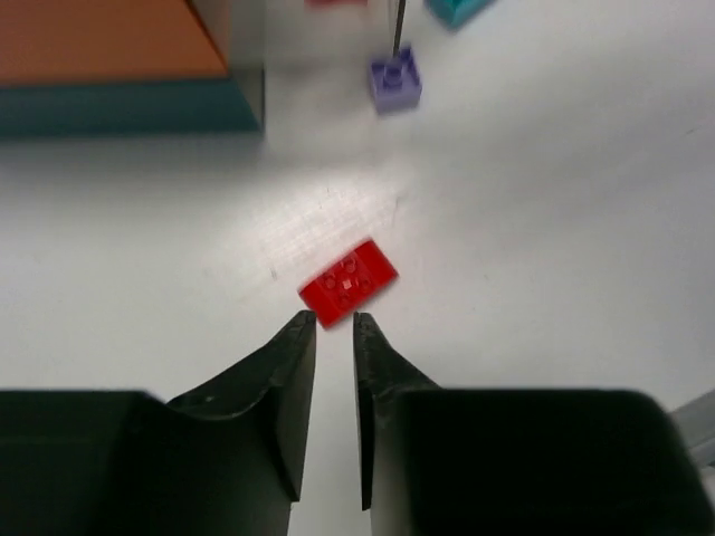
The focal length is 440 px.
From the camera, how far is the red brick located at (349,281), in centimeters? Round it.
28 centimeters.
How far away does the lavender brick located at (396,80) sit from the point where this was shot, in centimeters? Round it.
29 centimeters.
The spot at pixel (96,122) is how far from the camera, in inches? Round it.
11 inches.
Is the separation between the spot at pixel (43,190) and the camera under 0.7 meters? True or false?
True.
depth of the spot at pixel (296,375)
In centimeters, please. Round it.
10 centimeters.
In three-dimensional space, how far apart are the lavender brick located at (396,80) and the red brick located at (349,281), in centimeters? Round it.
14 centimeters.
